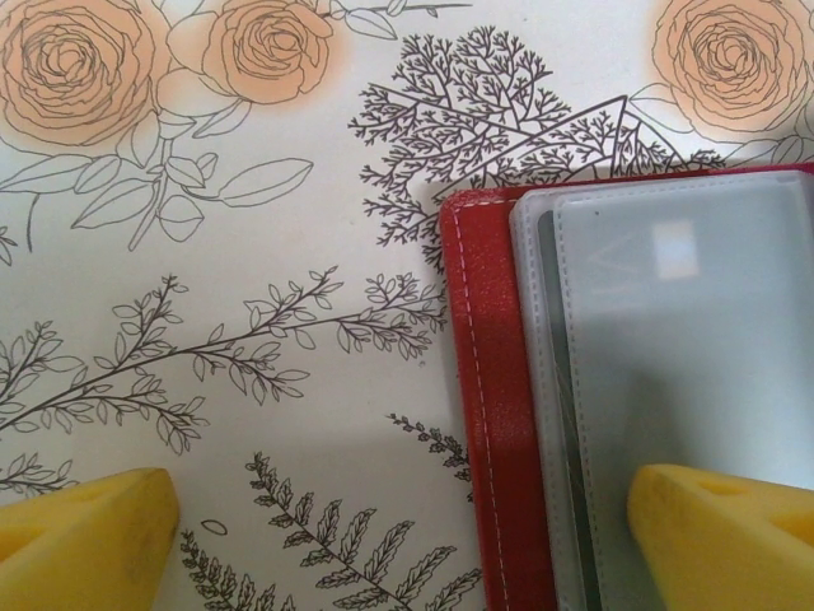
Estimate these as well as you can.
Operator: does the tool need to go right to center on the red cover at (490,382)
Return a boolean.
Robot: true
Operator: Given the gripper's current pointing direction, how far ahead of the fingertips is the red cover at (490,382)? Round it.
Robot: 0.01m
